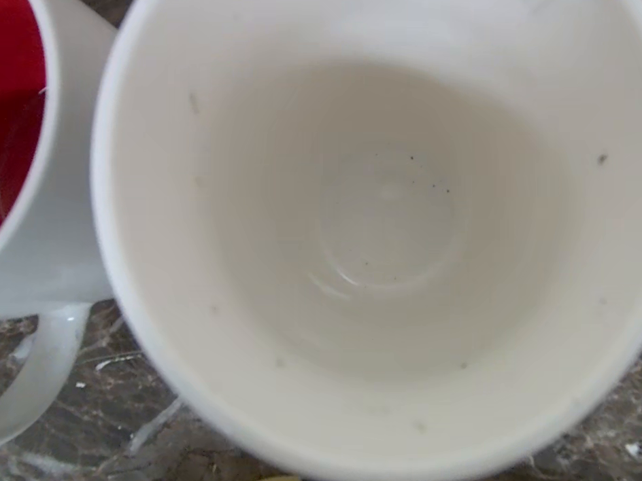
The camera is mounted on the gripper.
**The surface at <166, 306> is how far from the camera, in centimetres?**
Somewhere near 7 centimetres.

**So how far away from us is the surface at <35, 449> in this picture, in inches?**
Estimated at 7 inches.

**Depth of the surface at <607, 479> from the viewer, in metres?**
Roughly 0.15 metres.

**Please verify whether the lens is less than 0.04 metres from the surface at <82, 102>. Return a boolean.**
False

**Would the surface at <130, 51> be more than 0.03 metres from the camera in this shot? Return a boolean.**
True

